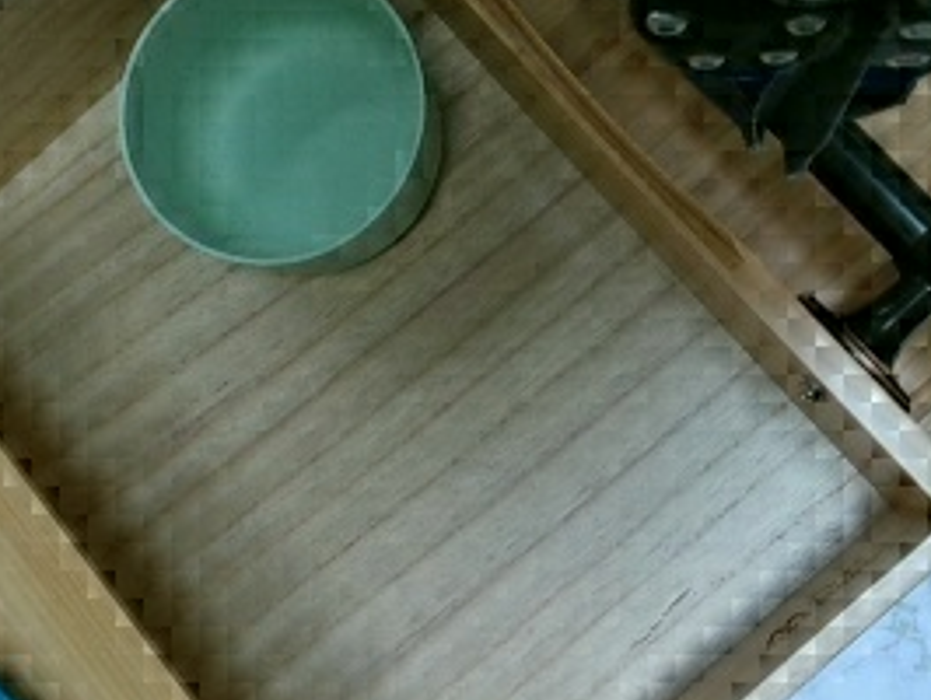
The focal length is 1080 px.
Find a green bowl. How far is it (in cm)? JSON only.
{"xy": [278, 113], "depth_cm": 43.0}
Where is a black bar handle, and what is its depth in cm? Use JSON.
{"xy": [929, 271], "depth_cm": 34.9}
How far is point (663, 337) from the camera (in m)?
0.418
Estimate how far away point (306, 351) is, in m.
0.429
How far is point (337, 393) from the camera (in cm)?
42.6
